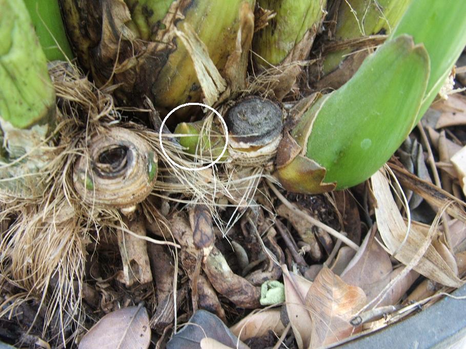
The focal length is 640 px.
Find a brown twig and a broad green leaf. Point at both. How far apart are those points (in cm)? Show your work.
Brown twig: pixel (312, 219), depth ~ 45.6 cm
Broad green leaf: pixel (369, 113), depth ~ 37.8 cm
Difference across the image ~ 7.2 cm
Depth difference = 45.6 - 37.8 = 7.8 cm
Total distance = sqrt(difference across the image**2 + depth difference**2) = sqrt(7.2**2 + 7.8**2) = 10.6 cm
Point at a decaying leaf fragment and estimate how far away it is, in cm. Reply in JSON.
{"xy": [412, 240], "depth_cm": 44.3}
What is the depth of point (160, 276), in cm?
44.5
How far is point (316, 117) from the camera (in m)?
0.401
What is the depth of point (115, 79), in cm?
42.9
